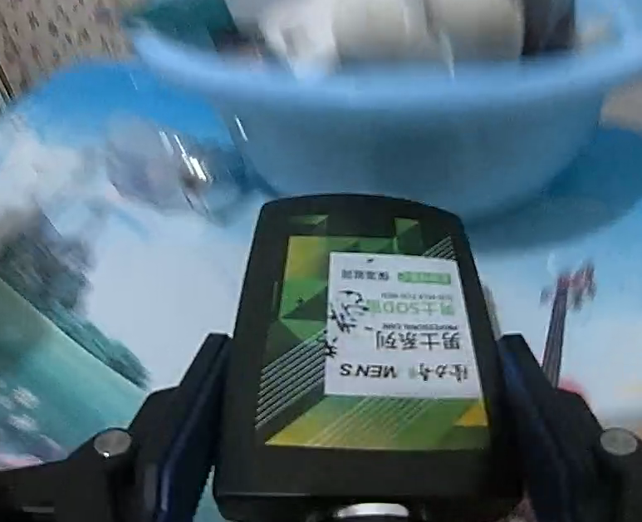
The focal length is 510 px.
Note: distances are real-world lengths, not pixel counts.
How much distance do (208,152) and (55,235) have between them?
0.104m

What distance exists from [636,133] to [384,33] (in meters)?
0.196

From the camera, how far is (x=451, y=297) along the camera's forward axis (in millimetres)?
117

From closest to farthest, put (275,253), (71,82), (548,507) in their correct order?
(548,507) → (275,253) → (71,82)

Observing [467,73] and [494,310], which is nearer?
[467,73]

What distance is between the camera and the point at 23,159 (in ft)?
1.036

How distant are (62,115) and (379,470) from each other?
1.222 ft

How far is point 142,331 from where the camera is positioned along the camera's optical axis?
0.666ft

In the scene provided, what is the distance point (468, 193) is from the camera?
19.9 centimetres

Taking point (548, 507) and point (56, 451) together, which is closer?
point (548, 507)

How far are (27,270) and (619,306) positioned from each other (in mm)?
279

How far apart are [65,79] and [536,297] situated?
1.383 feet

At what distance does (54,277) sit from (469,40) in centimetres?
21.6

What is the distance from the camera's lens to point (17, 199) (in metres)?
0.283

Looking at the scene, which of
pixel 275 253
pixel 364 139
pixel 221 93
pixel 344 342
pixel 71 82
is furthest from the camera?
pixel 71 82

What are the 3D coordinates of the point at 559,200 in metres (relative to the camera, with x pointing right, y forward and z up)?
(0.111, 0.218, 0.027)

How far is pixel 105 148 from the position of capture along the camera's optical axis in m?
0.305

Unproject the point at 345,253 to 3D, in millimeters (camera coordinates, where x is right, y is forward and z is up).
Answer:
(6, 127, 2)

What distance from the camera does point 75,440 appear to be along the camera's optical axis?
0.171 metres

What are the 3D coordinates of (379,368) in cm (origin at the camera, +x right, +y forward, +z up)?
(1.1, 10.0, -2.2)

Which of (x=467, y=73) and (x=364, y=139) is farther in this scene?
(x=364, y=139)

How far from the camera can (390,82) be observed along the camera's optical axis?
0.133m

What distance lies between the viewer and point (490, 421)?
0.091 m
